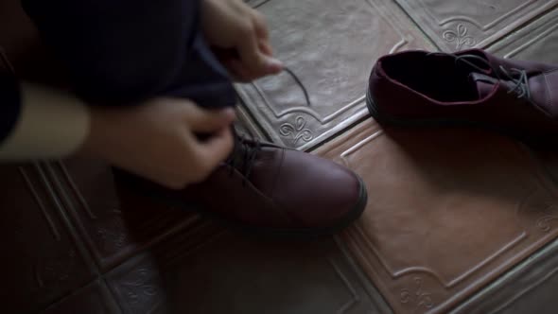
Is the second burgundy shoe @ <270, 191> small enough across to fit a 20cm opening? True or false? True.
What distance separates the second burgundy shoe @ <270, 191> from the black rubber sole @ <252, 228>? Approximately 4.3cm.
